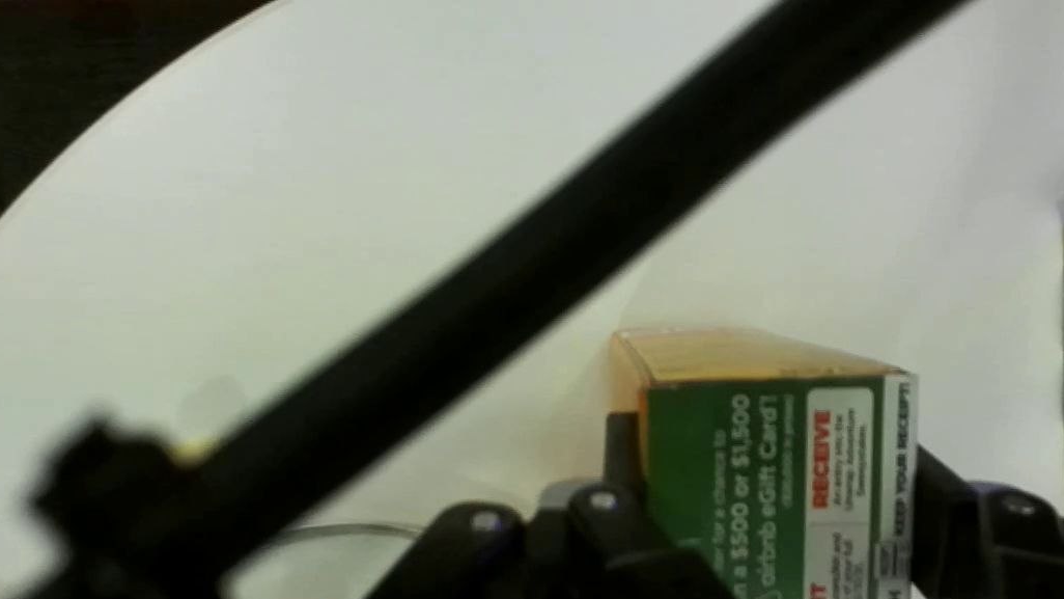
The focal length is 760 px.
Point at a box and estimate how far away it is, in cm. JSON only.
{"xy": [774, 413], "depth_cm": 13.4}
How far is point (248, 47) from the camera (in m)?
0.237
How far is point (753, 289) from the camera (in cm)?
26.1
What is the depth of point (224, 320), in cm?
24.8
